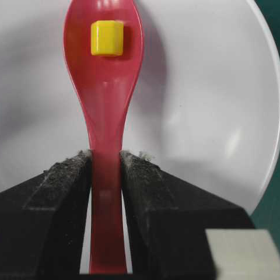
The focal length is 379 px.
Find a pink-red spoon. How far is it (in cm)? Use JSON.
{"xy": [105, 111], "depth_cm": 16.9}
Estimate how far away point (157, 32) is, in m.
0.183
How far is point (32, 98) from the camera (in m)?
0.209
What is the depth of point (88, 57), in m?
0.173
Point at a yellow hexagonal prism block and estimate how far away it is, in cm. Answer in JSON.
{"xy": [107, 38], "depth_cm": 16.6}
